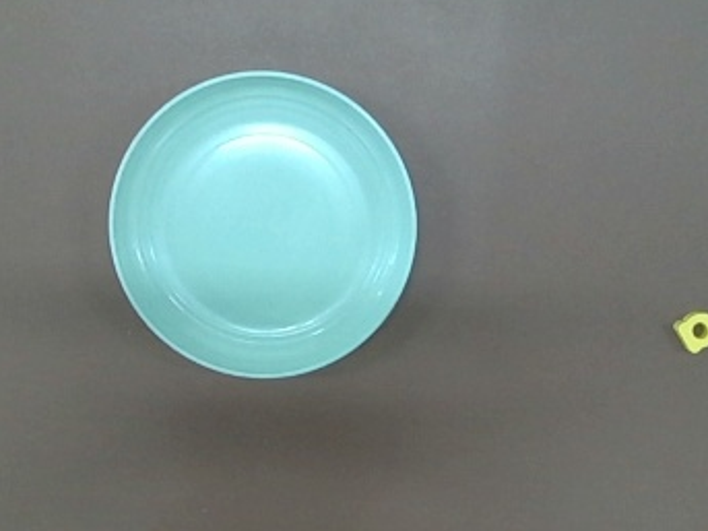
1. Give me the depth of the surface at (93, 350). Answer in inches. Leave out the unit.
21.4
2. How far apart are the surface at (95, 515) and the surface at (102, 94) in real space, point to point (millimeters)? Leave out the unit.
297
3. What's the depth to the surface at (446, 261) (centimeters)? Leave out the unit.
54.6
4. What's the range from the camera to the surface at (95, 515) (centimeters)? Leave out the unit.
56.1
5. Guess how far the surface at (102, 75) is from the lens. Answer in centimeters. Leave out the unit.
51.6
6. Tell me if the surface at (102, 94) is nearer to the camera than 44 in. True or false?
true
